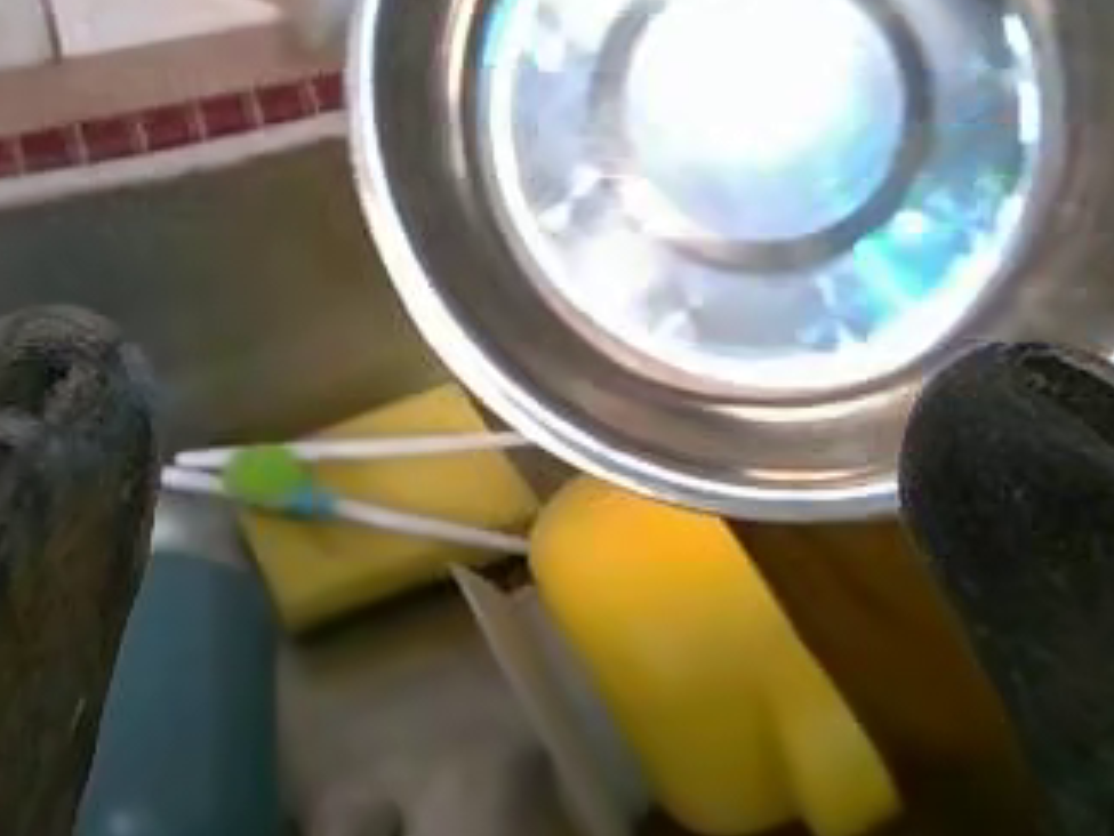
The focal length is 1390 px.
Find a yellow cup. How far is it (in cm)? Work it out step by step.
Pixel: (745, 734)
Opposite edges: (614, 720), (787, 616)
Span in pixels = √((787 − 614)² + (720 − 616)²) = 202 px
Real span ≈ 5.0 cm
Distance from the camera = focal length × real span / span in pixels = 1390 × 5.0 / 202 = 34.4 cm
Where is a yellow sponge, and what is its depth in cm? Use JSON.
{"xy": [327, 570], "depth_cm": 45.3}
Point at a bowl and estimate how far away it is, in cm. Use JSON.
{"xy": [759, 107], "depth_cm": 25.6}
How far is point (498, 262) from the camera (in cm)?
25.1
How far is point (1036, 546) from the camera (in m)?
0.086
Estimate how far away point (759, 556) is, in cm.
34.3
